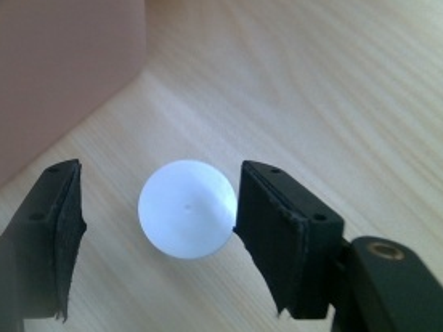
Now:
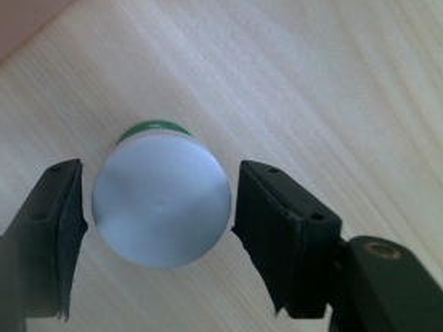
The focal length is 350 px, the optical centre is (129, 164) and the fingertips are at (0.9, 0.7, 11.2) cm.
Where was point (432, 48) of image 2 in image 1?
[373, 111]
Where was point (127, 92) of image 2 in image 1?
[154, 152]
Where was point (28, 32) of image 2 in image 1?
[81, 115]
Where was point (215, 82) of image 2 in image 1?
[220, 143]
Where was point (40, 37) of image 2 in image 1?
[91, 118]
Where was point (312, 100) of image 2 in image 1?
[294, 151]
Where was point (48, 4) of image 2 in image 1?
[95, 95]
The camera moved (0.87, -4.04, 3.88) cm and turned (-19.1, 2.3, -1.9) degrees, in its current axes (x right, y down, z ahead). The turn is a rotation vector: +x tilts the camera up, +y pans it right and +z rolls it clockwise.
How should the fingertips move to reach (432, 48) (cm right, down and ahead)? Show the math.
Same point in image 1: (373, 111)
Lens distortion: small
Corrected for the turn = (373, 111) rotated by (19.1, -2.3, 1.9) degrees = (382, -7)
Disparity in y = -7 - 48 = -55 px
Pixels from centre = -7 - 164 = -171 px
Depth = (focal length · move down - pixels from centre · move ahead) / disparity = (350 · (-4.04) - (-171) · 3.88) / (-55) = (-1414 - (-663.48)) / (-55) = -750.52 / (-55) = 13.6 cm
Right of the camera ≈ 11.9 cm
Down from the camera ≈ -4.6 cm
Offset = (right, down, depth) - fingertips = (11.9, -4.6, 13.6) - (0.9, 0.7, 11.2) = (11.0, -5.3, 2.4) cm
If I closed now, would that point be between the fingertips? no
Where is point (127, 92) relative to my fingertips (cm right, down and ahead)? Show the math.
Same point in image 1: (154, 152)
Lens distortion: small
Corrected for the turn = (154, 152) rotated by (19.1, -2.3, 1.9) degrees = (143, 30)
Disparity in y = 30 - 92 = -62 px
Pixels from centre = 30 - 164 = -134 px
Depth = (focal length · move down - pixels from centre · move ahead) / disparity = (350 · (-4.04) - (-134) · 3.88) / (-62) = (-1414 - (-519.92)) / (-62) = -894.08 / (-62) = 14.4 cm
Right of the camera = (x - centre x) · depth / focal length = (127 - 129) · 14.4 / 350 = -0.1 cm
Down from the camera = (y - centre y) · depth / focal length = (92 - 164) · 14.4 / 350 = -3.0 cm
Offset = (right, down, depth) - fingertips = (-0.1, -3.0, 14.4) - (0.9, 0.7, 11.2) = (-1.0, -3.7, 3.2) cm
If I closed now, would that point be between the fingertips? no
